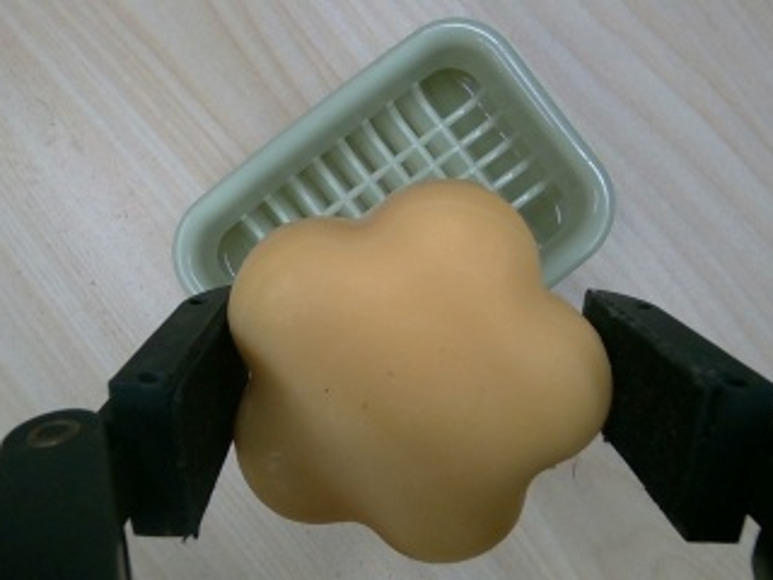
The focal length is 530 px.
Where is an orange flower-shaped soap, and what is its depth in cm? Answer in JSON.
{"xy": [428, 390], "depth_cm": 7.5}
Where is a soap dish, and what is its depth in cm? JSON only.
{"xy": [443, 114], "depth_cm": 17.3}
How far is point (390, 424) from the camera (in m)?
0.076
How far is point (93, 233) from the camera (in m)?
0.194
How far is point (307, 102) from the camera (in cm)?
19.1
